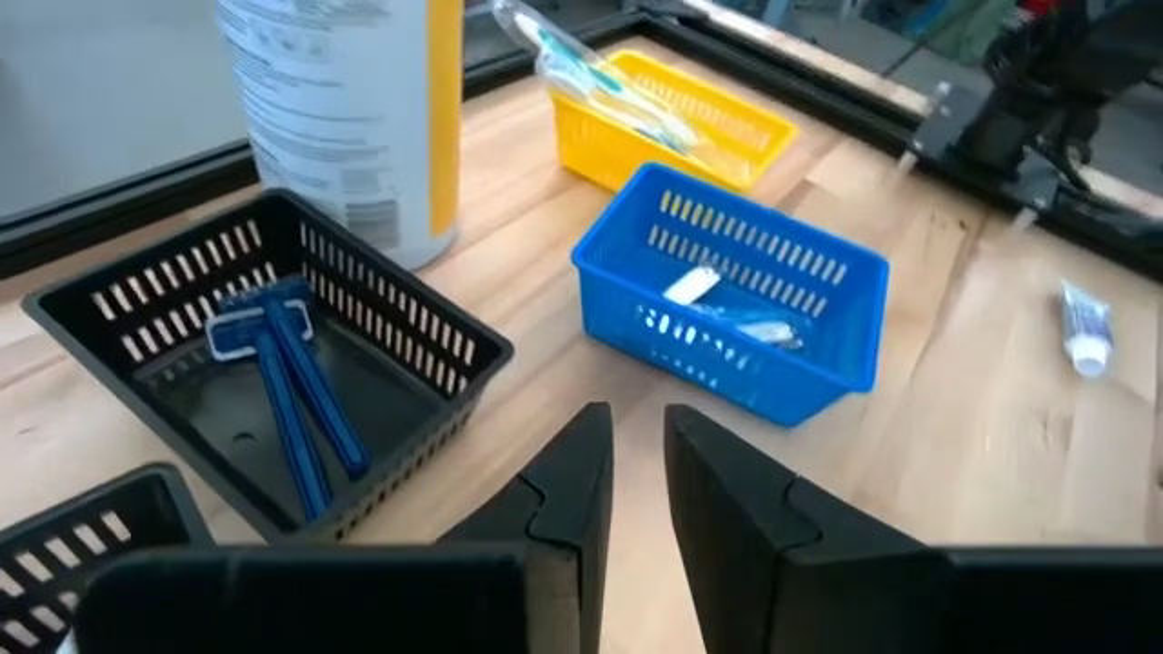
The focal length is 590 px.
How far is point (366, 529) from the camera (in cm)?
23.9
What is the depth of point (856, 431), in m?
0.319
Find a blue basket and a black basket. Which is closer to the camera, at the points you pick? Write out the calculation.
Blue basket: at (805, 278), depth ≈ 35.6 cm
Black basket: at (409, 355), depth ≈ 28.3 cm
Comparison: 28.3 < 35.6
Closer to the camera: black basket
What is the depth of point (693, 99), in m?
0.455
